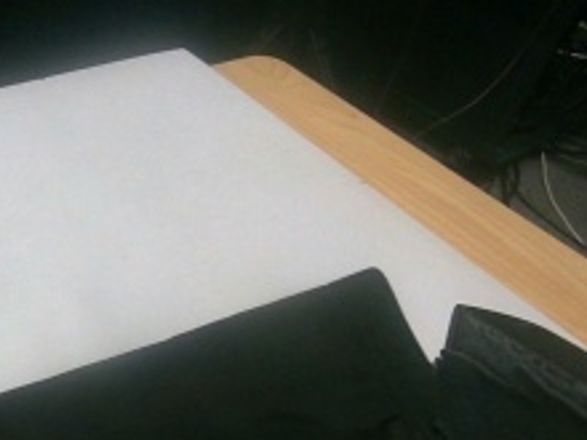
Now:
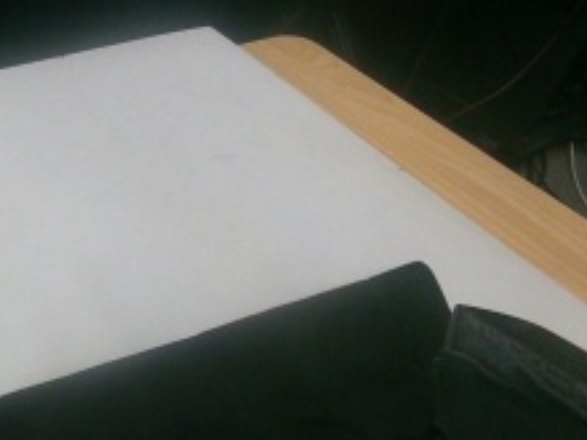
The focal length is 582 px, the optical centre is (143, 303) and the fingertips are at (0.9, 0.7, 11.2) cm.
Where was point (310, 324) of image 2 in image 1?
[280, 325]
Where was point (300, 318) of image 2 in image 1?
[270, 320]
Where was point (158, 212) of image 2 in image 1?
[136, 223]
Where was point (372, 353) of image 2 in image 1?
[332, 352]
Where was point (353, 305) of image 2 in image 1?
[317, 307]
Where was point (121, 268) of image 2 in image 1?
[103, 275]
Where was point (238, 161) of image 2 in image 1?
[210, 176]
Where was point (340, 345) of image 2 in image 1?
[304, 345]
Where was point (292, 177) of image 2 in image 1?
[260, 190]
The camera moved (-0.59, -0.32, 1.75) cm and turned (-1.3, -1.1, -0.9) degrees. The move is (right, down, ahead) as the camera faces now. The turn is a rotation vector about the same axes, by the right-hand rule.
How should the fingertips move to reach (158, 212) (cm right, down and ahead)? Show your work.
In image 1: (136, 223)
Lens distortion: small
Corrected for the turn = (136, 223) rotated by (1.3, 1.1, 0.9) degrees = (149, 209)
Shift in x = 149 - 158 = -9 px, too small to triangulate
Depth ≈ 29.6 cm
Right of the camera = (x - centre x) * depth / focal length = (158 - 143) * 29.6 / 582 = 0.8 cm
Down from the camera = (y - centre y) * depth / focal length = (212 - 303) * 29.6 / 582 = -4.6 cm
From the fingertips = (right, down, depth) - fingertips = (0.8, -4.6, 29.6) - (0.9, 0.7, 11.2) = (-0.1, -5.3, 18.4) cm
If I closed now, would that point be between the fingertips? no
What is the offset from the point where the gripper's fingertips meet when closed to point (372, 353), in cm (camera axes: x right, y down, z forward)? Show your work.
In image 1: (332, 352)
Lens distortion: small
Corrected for the turn = (332, 352) rotated by (1.3, 1.1, 0.9) degrees = (343, 342)
Shift in x = 343 - 372 = -29 px
Pixels from centre = 343 - 143 = 200 px
Depth = (focal length * move right - pixels from centre * move ahead) / shift = (582 * (-0.59) - 200 * 1.75) / (-29) = (-343.38 - 350) / (-29) = -693.38 / (-29) = 23.9 cm
Right of the camera = (x - centre x) * depth / focal length = (372 - 143) * 23.9 / 582 = 9.4 cm
Down from the camera = (y - centre y) * depth / focal length = (353 - 303) * 23.9 / 582 = 2.1 cm
From the fingertips = (right, down, depth) - fingertips = (9.4, 2.1, 23.9) - (0.9, 0.7, 11.2) = (8.5, 1.4, 12.7) cm
If I closed now, would that point be between the fingertips? no
